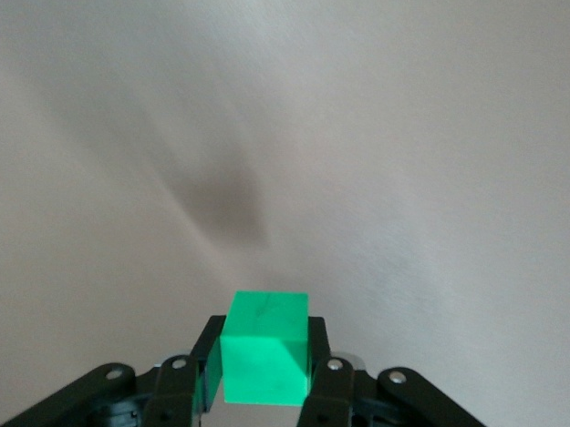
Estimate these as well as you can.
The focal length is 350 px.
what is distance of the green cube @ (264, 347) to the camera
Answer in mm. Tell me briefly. From where the picture was taken, the green cube @ (264, 347) is about 135 millimeters away.
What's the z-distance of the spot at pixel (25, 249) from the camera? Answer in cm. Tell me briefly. The spot at pixel (25, 249) sits 23.8 centimeters from the camera.
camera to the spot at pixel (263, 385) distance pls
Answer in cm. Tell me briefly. Seen from the camera, the spot at pixel (263, 385) lies at a depth of 13.8 centimeters.
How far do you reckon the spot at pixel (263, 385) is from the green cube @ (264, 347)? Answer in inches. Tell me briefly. Straight-line distance, the spot at pixel (263, 385) to the green cube @ (264, 347): 0.7 inches.
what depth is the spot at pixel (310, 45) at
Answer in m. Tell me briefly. The z-distance from the camera to the spot at pixel (310, 45) is 0.199 meters.
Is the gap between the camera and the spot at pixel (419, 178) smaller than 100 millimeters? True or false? False
